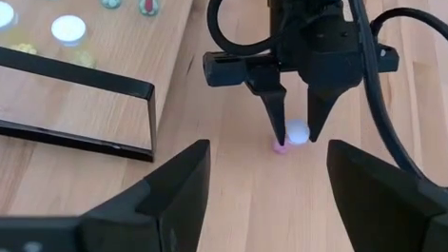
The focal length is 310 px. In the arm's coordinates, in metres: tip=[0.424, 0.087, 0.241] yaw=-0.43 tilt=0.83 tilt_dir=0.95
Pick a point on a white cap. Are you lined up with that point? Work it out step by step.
White cap: pixel (67, 26)
Going straight down, the gripper lands at: (203, 222)
Gap right in the image ≈ -0.137 m
Gap up in the image ≈ 0.144 m
Image right, in the arm's axes = (cos(yaw), sin(yaw)) = (cos(-0.43), sin(-0.43)) = (0.909, -0.417)
Image up, in the arm's axes = (-sin(yaw), cos(yaw)) = (0.417, 0.909)
Move = gap right * image right + gap up * image up = -0.137 * (0.909, -0.417) + 0.144 * (0.417, 0.909) = (-0.064, 0.188) m
Goal = tip + move = (0.424, 0.087) + (-0.064, 0.188) = (0.360, 0.275) m
Distance to move = sqrt((-0.064)^2 + 0.188^2) = 0.199 m
Lined up (within 0.02 m)? 0.199 >= 0.02, so no
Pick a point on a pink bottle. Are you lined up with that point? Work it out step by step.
Pink bottle: pixel (297, 129)
Going straight down, the gripper lands at: (203, 222)
Gap right in the image ≈ 0.088 m
Gap up in the image ≈ 0.087 m
Image right, in the arm's axes = (cos(yaw), sin(yaw)) = (cos(-0.43), sin(-0.43)) = (0.909, -0.417)
Image up, in the arm's axes = (-sin(yaw), cos(yaw)) = (0.417, 0.909)
Move = gap right * image right + gap up * image up = 0.088 * (0.909, -0.417) + 0.087 * (0.417, 0.909) = (0.116, 0.042) m
Goal = tip + move = (0.424, 0.087) + (0.116, 0.042) = (0.540, 0.129) m
Distance to move = sqrt(0.116^2 + 0.042^2) = 0.123 m
Lined up (within 0.02 m)? 0.123 >= 0.02, so no
